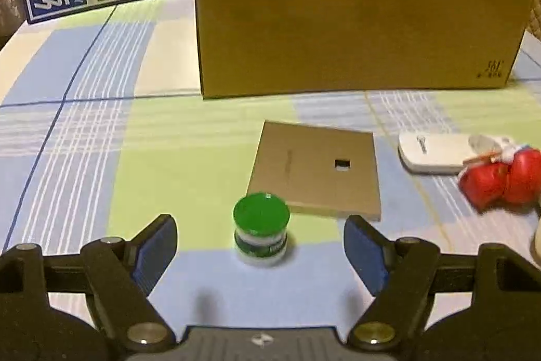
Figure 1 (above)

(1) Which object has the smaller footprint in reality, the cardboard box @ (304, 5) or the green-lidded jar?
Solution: The green-lidded jar.
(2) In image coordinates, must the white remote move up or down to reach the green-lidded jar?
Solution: Down.
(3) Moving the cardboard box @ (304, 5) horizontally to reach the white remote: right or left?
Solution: Right.
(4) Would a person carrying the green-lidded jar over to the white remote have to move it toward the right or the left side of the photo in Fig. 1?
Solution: Right.
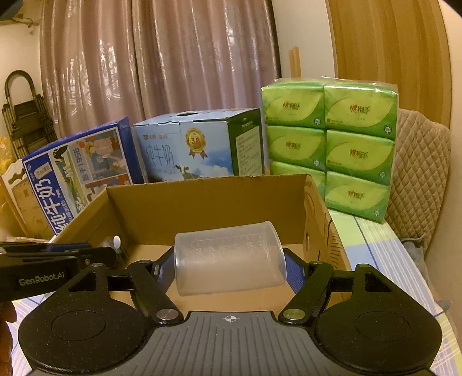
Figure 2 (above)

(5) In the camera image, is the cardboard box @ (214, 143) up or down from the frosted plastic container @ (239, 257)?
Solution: Up.
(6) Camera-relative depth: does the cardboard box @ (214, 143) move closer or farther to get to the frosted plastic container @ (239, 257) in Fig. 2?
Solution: Closer.
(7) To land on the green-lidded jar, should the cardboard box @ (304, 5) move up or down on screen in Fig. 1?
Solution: Down.
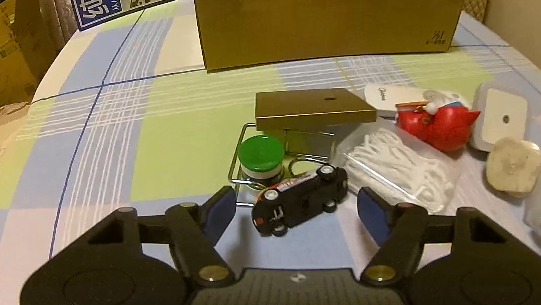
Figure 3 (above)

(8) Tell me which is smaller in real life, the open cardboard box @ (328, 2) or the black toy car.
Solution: The black toy car.
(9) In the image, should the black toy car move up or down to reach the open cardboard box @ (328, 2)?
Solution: Up.
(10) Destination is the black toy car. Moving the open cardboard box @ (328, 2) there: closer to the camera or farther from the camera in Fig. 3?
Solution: Closer.
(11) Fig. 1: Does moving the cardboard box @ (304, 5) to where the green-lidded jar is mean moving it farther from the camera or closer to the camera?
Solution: Closer.
